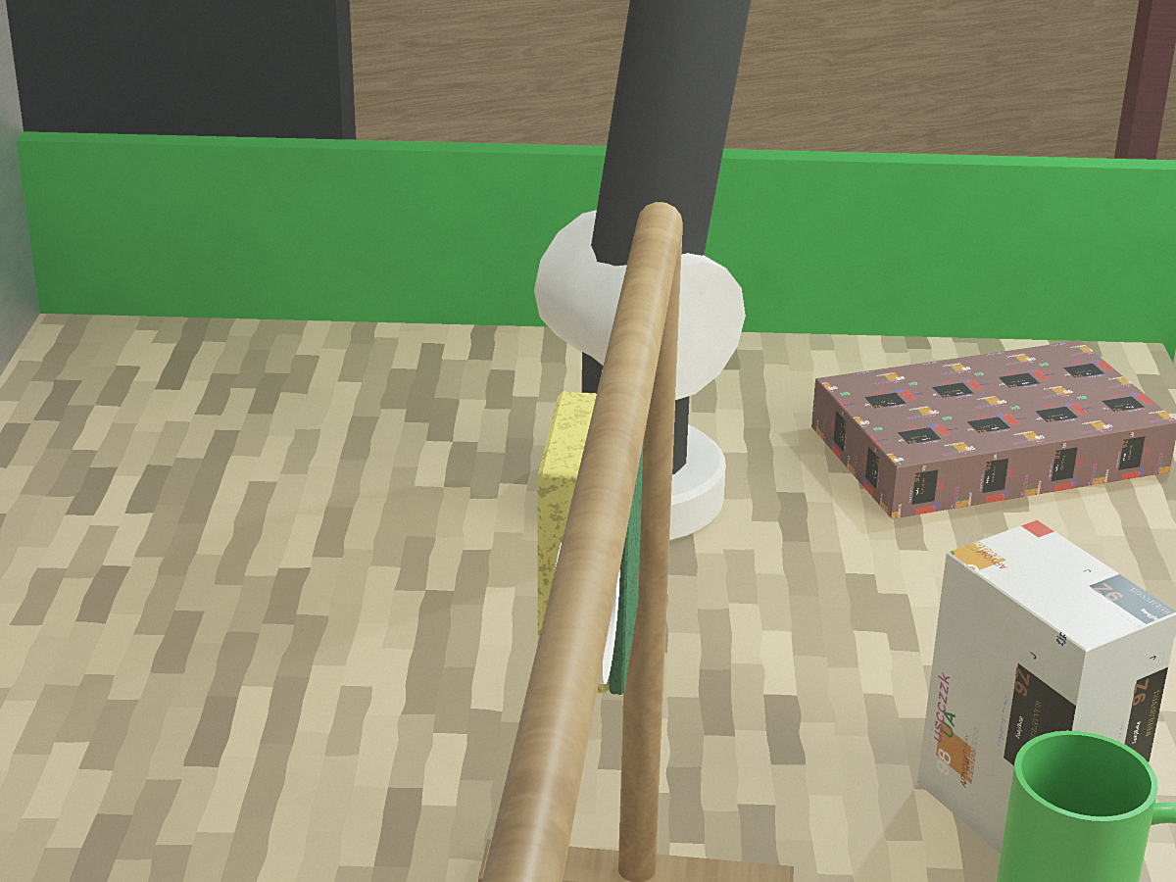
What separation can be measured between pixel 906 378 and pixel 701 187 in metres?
0.284

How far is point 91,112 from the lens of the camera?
245.3cm

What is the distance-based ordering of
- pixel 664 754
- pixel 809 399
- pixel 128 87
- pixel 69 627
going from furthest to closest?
pixel 128 87, pixel 809 399, pixel 69 627, pixel 664 754

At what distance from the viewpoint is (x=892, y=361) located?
1.521 m

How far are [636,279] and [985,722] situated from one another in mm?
384

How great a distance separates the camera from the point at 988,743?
100.9cm

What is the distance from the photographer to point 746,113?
379.2cm

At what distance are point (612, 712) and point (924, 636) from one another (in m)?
0.210

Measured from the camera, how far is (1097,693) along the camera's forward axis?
3.104ft

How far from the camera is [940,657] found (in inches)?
40.40

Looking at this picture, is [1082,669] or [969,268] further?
[969,268]

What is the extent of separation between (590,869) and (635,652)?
0.473ft

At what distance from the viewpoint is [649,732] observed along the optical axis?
3.079ft

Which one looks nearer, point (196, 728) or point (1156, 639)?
point (1156, 639)

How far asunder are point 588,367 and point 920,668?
0.951 feet

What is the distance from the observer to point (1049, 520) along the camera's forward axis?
131.7 cm

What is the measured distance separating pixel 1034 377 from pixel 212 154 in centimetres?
64.7

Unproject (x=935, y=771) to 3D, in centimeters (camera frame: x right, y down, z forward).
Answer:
(19.0, 18.0, 105.7)

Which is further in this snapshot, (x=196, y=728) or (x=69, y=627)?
(x=69, y=627)

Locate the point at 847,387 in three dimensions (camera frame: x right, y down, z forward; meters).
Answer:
(0.186, -0.038, 1.392)

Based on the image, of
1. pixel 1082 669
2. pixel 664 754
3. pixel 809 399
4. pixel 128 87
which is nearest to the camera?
pixel 1082 669

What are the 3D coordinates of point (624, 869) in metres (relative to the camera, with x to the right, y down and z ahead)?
(0.019, 0.218, 0.984)

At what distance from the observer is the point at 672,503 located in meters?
1.270
